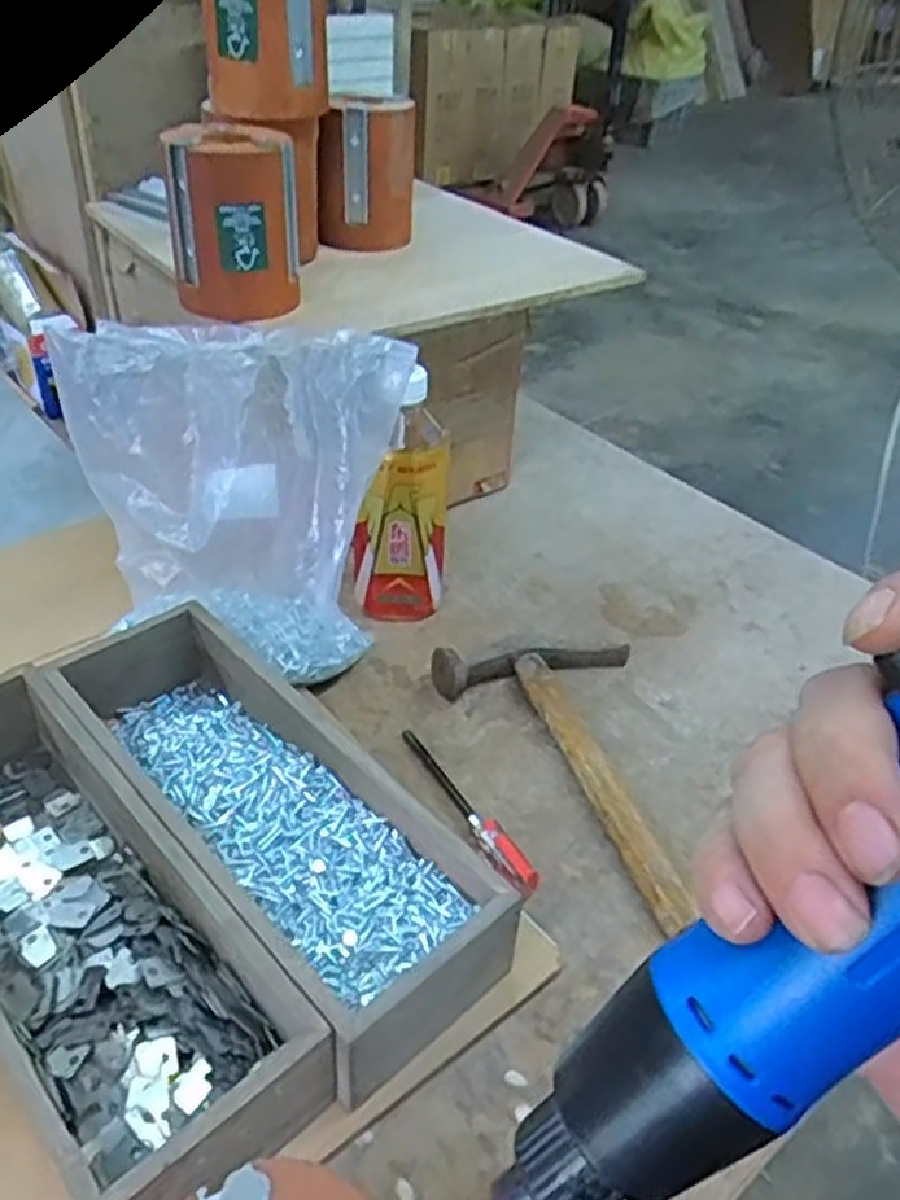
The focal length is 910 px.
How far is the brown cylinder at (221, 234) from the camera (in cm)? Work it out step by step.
Edges: (223, 122), (236, 322)
Physical span ≈ 12.6 cm
Span in the image = √((236 − 223)² + (322 − 122)²) = 200 px
Depth = focal length × physical span ÷ span in the image = 910 × 12.6 ÷ 200 = 57.3 cm
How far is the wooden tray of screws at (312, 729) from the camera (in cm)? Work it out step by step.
Edges: (157, 616), (441, 1035)
Physical span ≈ 26.5 cm
Span in the image = √((441 − 157)² + (1035 − 616)²) = 506 px
Depth = focal length × physical span ÷ span in the image = 910 × 26.5 ÷ 506 = 47.7 cm
